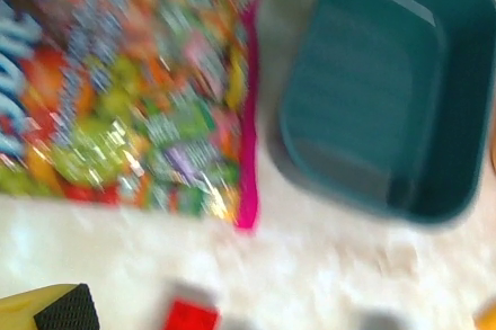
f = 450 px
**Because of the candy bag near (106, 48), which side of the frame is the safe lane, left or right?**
Right.

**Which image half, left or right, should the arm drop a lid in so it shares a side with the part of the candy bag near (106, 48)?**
Left.

